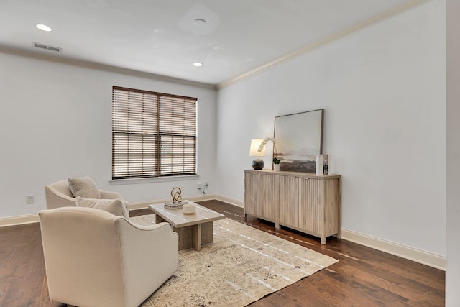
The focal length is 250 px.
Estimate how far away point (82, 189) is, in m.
2.791
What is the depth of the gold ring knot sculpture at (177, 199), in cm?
327.1
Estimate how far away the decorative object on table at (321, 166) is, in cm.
333.6
